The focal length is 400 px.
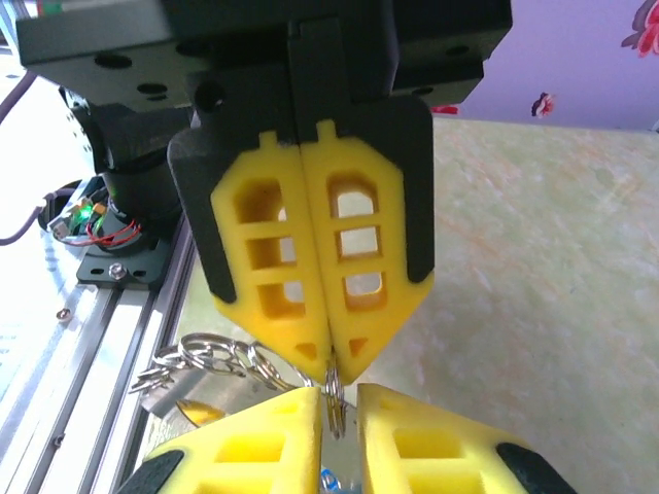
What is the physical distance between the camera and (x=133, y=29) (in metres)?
0.072

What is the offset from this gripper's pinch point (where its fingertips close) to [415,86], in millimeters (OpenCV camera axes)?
(22, -81, 19)

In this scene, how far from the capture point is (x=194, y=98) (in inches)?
3.13

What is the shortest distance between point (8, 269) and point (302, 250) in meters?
0.370

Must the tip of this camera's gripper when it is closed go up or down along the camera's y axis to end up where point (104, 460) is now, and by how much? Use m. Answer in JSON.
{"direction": "down", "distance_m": 0.099}

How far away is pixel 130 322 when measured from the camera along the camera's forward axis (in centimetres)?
31.8

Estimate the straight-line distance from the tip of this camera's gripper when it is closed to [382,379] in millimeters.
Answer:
225

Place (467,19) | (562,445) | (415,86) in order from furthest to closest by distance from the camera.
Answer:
(562,445) → (415,86) → (467,19)

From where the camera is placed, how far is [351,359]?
0.098 meters

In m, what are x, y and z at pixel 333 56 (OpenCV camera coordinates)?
(0.000, -0.035, 0.072)

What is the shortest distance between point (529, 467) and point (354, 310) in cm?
4.6

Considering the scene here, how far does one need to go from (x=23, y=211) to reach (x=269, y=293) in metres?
0.413

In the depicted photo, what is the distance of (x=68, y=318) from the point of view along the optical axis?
1.020ft

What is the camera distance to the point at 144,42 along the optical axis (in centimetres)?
7.2

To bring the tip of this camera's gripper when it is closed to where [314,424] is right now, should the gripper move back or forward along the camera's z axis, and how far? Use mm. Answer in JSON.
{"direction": "back", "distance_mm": 19}

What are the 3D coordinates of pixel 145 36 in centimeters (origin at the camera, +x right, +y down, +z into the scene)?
(-3.4, -3.8, 7.1)

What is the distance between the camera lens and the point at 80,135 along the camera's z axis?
29.1 centimetres

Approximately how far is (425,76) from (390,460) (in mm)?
95

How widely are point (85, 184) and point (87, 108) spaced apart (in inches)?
6.59

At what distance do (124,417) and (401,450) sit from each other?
0.267 metres

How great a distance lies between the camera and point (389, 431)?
2.70 inches

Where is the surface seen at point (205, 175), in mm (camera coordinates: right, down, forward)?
(-26, -15, 81)

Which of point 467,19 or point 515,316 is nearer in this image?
point 467,19

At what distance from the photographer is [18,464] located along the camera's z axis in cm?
24.5

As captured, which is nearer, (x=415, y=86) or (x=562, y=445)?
(x=415, y=86)

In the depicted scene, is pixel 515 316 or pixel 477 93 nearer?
pixel 515 316

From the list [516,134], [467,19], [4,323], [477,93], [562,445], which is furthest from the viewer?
[477,93]
